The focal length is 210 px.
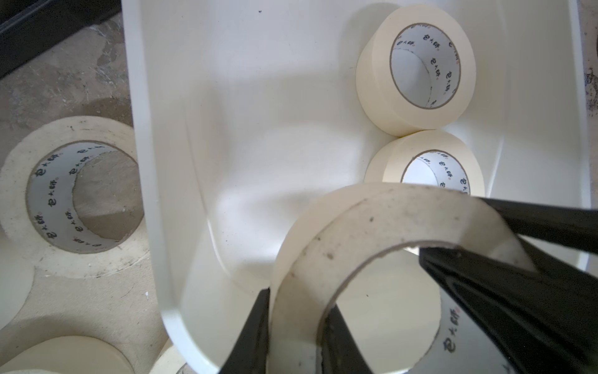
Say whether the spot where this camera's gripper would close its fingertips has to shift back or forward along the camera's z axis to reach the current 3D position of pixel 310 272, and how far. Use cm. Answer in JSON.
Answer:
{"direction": "back", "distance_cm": 2.6}

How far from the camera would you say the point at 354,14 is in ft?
0.766

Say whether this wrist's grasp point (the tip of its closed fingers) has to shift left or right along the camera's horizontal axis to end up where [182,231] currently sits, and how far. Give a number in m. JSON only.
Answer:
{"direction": "left", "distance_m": 0.073}

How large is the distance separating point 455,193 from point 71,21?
294mm

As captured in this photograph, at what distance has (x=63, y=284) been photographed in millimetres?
185

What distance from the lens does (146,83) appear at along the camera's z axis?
0.115 metres

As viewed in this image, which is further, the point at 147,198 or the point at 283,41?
the point at 283,41

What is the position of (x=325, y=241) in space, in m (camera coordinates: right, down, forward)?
(0.010, 0.018, 0.069)

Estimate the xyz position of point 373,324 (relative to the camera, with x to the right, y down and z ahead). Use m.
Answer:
(0.066, 0.113, 0.179)

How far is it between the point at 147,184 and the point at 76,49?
0.597 ft

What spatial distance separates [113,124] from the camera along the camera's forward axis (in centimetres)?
16.2

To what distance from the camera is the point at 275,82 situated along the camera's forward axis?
0.710 ft

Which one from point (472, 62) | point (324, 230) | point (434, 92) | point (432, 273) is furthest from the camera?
point (434, 92)

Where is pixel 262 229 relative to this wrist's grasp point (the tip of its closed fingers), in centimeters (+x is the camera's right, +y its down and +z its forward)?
(-3.5, -0.8, 11.5)

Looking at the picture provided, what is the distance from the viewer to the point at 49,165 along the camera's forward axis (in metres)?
0.159

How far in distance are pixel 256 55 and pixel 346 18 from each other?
109 mm

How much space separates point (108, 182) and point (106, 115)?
5.8 cm

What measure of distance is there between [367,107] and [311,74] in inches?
2.71

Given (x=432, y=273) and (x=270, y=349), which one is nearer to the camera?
(x=270, y=349)

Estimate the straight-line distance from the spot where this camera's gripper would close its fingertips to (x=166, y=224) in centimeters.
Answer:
8.2

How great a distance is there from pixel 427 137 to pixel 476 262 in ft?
0.538

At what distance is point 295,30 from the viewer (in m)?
0.221

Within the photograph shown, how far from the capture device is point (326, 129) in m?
0.225

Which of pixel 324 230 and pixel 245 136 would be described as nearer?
pixel 324 230

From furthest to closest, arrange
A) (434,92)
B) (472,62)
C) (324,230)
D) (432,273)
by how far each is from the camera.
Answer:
(434,92)
(472,62)
(432,273)
(324,230)

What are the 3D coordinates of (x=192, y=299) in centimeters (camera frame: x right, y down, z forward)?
(-6.4, 6.7, 13.0)

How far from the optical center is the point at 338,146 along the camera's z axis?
0.227m
